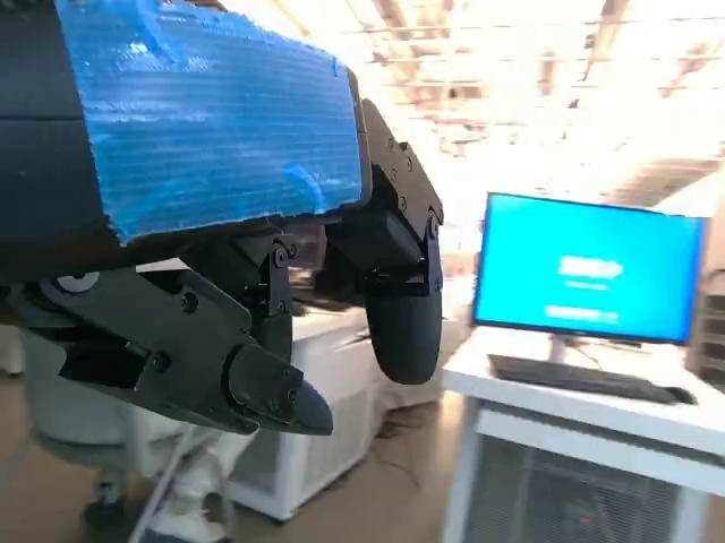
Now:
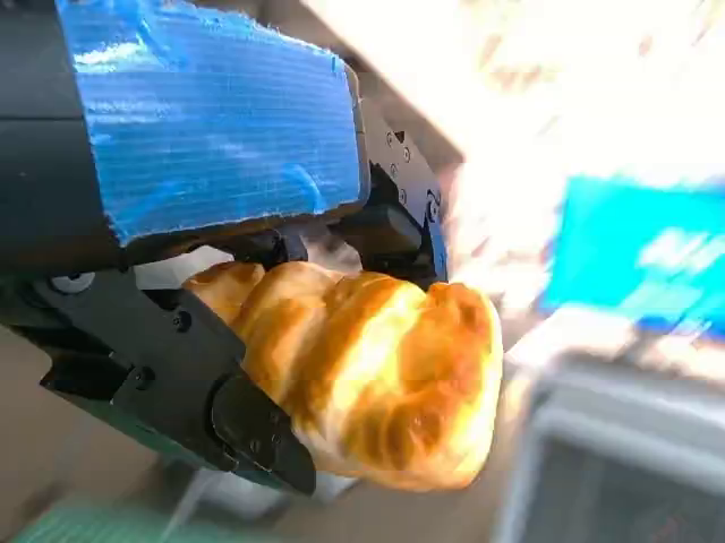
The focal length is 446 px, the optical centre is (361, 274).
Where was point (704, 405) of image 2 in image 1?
[614, 399]
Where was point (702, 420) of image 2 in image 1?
[613, 412]
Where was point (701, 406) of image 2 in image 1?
[612, 400]
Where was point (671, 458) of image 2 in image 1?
[589, 449]
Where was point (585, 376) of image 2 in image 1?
[515, 380]
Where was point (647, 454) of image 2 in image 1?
[570, 447]
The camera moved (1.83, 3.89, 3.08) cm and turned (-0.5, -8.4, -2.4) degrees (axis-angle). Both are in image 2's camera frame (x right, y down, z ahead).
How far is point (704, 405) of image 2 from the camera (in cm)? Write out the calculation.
In image 1: (614, 399)
Lens distortion: small
Without the rotation = (614, 399) rotated by (0.5, 8.4, 2.4) degrees = (702, 420)
Shift in y = 420 − 405 = 15 px
Pixels from centre = 420 − 274 = 146 px
Depth = (focal length × move down − pixels from centre × move ahead) ÷ shift = (446 × 3.89 − 146 × 3.08) ÷ 15 = (1734.94 − 449.68) ÷ 15 = 1285.26 ÷ 15 = 85.7 cm
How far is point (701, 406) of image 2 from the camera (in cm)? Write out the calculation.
In image 1: (612, 400)
Lens distortion: small
Without the rotation = (612, 400) rotated by (0.5, 8.4, 2.4) degrees = (699, 421)
Shift in y = 421 − 406 = 15 px
Pixels from centre = 421 − 274 = 147 px
Depth = (focal length × move down − pixels from centre × move ahead) ÷ shift = (446 × 3.89 − 147 × 3.08) ÷ 15 = (1734.94 − 452.76) ÷ 15 = 1282.18 ÷ 15 = 85.5 cm
